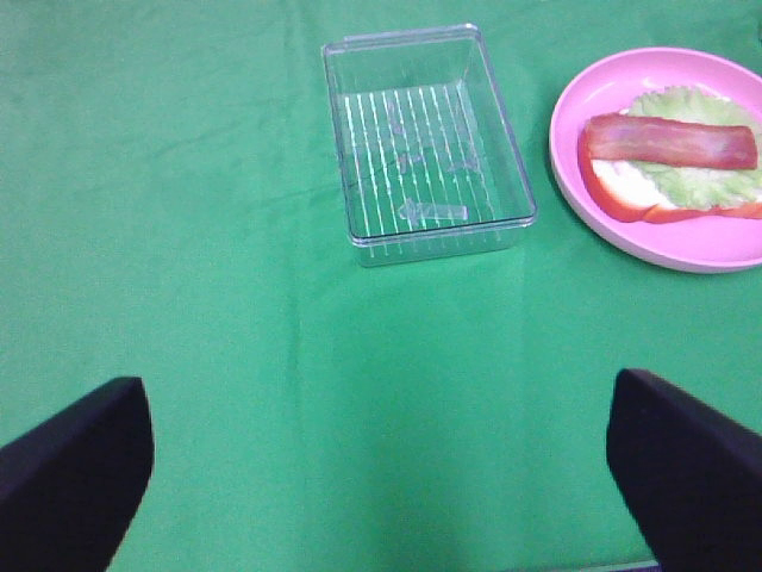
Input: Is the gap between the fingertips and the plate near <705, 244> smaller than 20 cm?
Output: no
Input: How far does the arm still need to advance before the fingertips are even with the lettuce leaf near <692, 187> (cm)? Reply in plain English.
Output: To be level with the lettuce leaf near <692, 187>, the gripper must still advance 33.0 cm.
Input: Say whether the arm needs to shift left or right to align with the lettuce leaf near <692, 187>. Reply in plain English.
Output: In this image, the lettuce leaf near <692, 187> sits on the gripper's right.
